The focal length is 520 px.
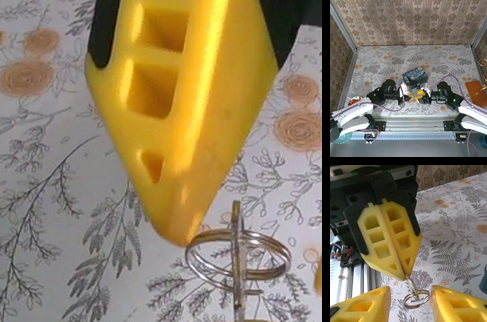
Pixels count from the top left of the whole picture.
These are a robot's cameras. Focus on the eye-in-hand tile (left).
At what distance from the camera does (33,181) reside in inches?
13.32

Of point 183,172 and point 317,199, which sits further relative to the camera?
point 317,199

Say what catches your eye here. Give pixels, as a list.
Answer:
- key (238,310)

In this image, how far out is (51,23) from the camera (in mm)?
432

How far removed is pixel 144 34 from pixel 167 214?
36 millimetres

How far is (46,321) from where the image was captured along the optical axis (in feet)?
0.93

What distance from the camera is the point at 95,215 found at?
12.64 inches

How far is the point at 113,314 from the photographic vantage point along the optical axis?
0.929 ft

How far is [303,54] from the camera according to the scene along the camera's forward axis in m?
0.40

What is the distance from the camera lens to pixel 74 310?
286mm

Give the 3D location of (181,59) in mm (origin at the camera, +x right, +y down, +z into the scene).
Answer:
(4, -19, 99)

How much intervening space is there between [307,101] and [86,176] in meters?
0.17

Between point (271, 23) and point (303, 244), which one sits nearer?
point (271, 23)

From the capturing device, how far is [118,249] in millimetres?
307

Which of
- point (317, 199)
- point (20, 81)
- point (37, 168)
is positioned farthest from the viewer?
point (20, 81)

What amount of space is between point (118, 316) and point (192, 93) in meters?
0.21

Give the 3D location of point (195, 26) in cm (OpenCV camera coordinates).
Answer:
(0.6, -2.5, 9.7)
